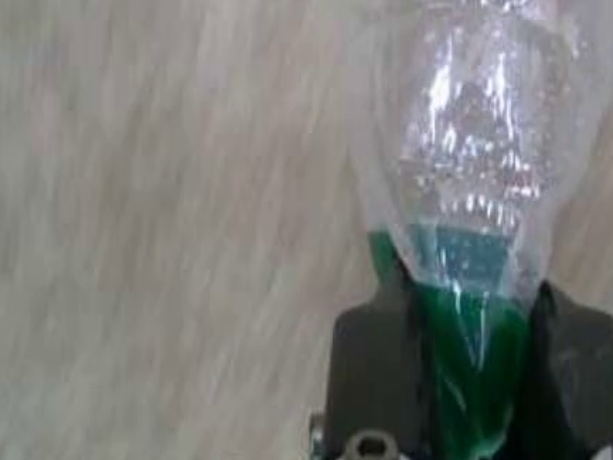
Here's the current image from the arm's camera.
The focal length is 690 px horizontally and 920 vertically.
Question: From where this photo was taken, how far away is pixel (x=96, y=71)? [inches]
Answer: It's roughly 8 in from the lens.

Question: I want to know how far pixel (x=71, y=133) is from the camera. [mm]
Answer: I'd estimate 204 mm.

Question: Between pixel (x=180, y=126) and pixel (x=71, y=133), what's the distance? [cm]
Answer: roughly 3 cm

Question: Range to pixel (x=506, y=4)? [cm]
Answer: Its depth is about 12 cm.

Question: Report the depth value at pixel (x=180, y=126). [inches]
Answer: The depth is 8 in.

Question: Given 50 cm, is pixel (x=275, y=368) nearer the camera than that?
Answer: Yes

